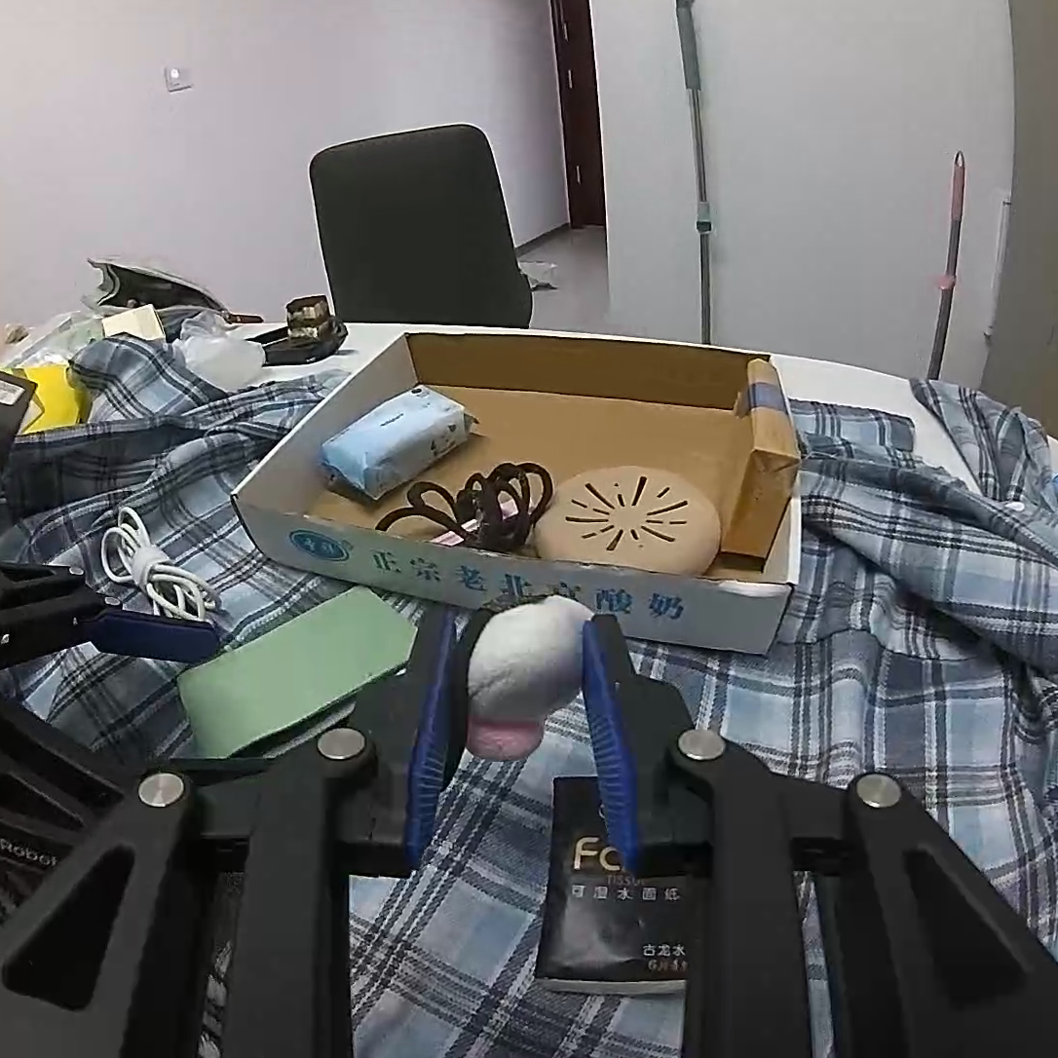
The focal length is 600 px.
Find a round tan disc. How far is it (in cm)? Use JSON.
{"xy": [639, 518], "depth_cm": 25.8}
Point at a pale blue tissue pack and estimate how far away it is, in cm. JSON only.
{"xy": [417, 427], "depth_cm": 31.4}
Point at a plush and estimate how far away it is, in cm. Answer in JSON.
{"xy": [525, 663], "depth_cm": 10.8}
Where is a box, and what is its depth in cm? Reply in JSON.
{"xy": [569, 404], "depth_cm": 36.9}
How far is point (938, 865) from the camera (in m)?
0.047
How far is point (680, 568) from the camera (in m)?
0.231
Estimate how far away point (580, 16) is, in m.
3.135
